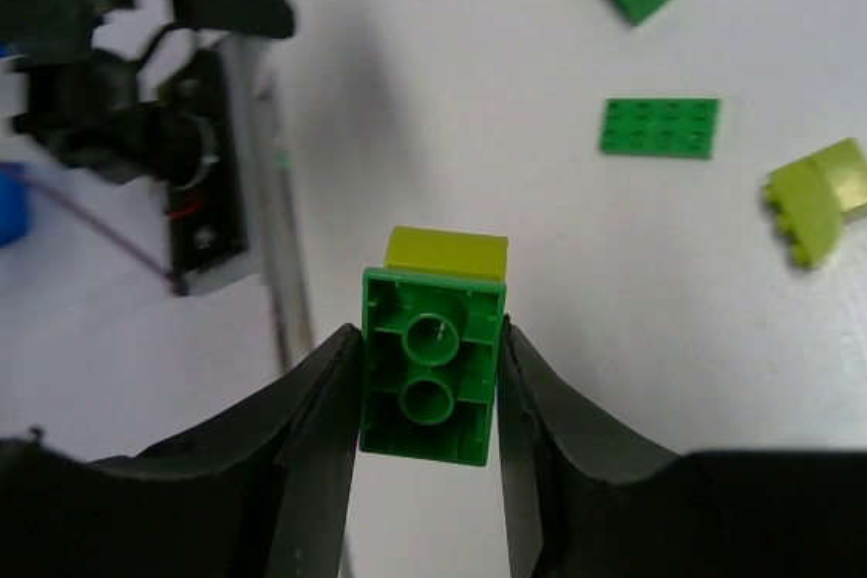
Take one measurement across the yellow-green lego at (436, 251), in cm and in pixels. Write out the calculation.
True size ≈ 2.8 cm
Edges: (389, 245), (505, 260)
Apparent size = sqrt((505 - 389)^2 + (260 - 245)^2) = 117 px
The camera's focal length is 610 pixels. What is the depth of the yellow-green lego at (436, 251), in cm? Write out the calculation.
Distance = focal length * true size / apparent size = 610 * 2.8 / 117 = 14.6 cm
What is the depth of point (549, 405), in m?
0.094
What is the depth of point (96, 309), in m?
0.608
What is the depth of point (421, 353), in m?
0.134
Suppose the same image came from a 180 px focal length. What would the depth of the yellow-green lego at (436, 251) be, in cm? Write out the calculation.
Distance = focal length * true size / apparent size = 180 * 2.8 / 117 = 4.3 cm
